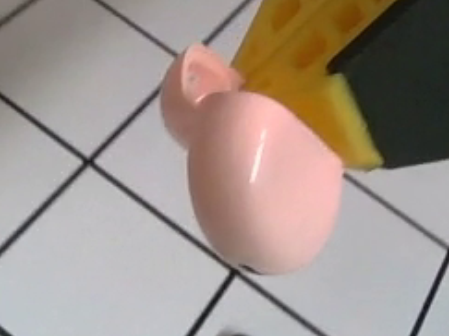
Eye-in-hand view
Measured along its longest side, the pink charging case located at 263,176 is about 51 millimetres.
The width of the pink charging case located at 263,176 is 29 millimetres.
